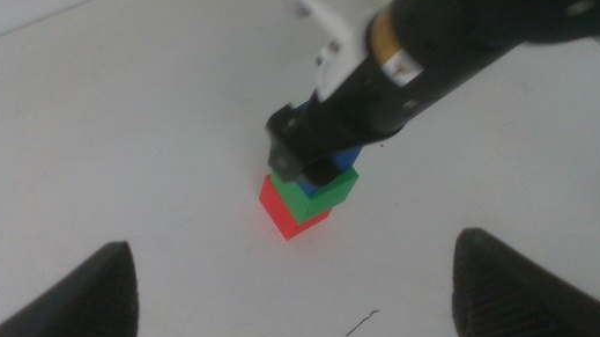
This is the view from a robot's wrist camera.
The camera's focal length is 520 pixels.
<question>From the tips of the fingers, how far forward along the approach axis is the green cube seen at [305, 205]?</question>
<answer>28.4 cm.</answer>
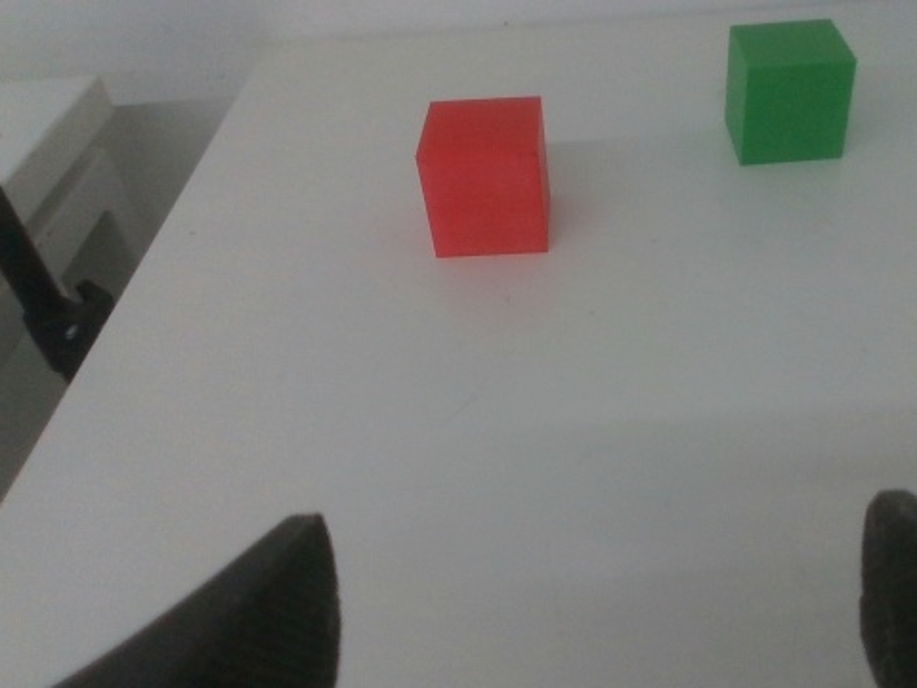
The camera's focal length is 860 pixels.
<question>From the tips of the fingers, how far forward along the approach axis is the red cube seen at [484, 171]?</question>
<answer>25.3 cm.</answer>
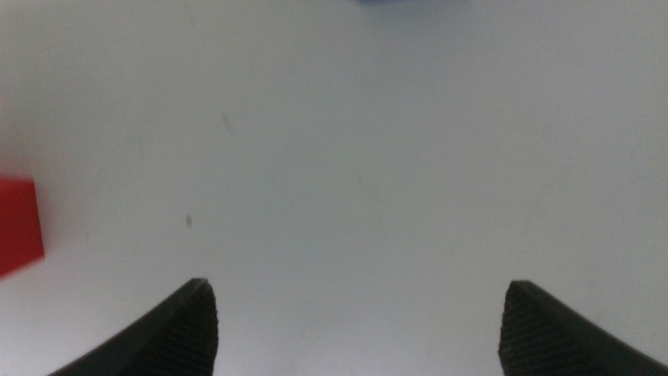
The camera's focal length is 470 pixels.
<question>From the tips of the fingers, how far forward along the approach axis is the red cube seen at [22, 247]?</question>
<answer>15.2 cm.</answer>
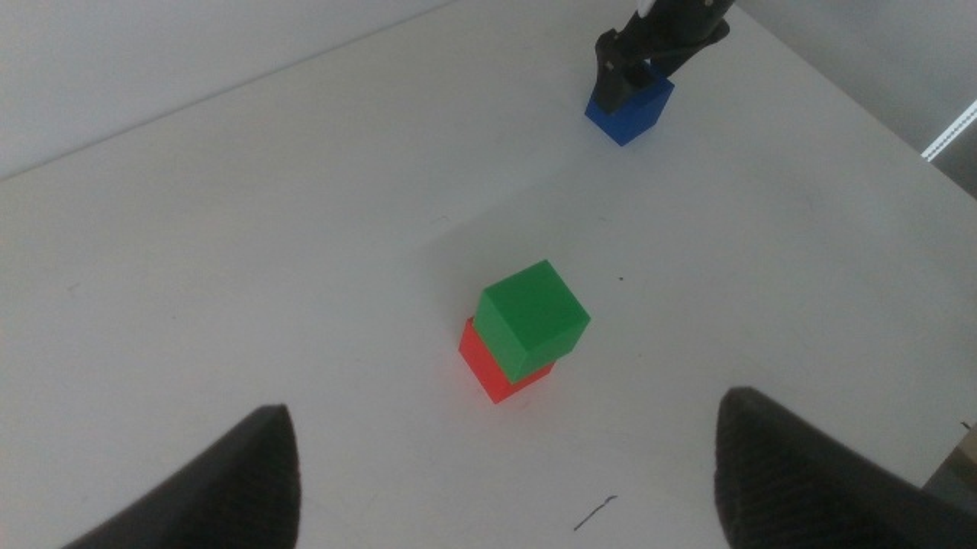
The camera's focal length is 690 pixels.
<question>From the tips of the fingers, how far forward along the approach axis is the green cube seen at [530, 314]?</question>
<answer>28.9 cm.</answer>
